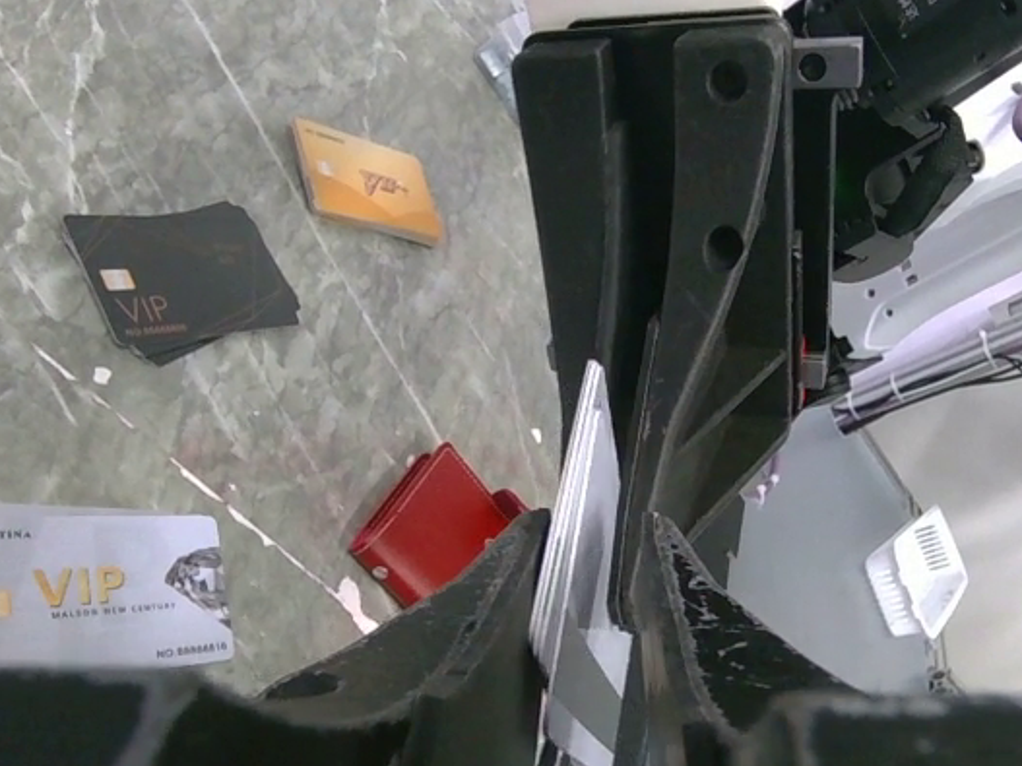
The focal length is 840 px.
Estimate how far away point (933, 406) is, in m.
1.198
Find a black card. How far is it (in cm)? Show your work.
Pixel: (189, 286)
Opposite edges: (166, 215), (205, 343)
Size in the image = √((205 - 166)² + (343 - 215)²) = 134 px
Actual size ≈ 5.7 cm
Depth = focal length · actual size / size in the image = 840 · 5.7 / 134 = 35.7 cm
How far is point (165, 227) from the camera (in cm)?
34.4
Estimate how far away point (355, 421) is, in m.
0.392
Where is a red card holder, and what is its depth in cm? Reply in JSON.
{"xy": [441, 514], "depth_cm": 39.3}
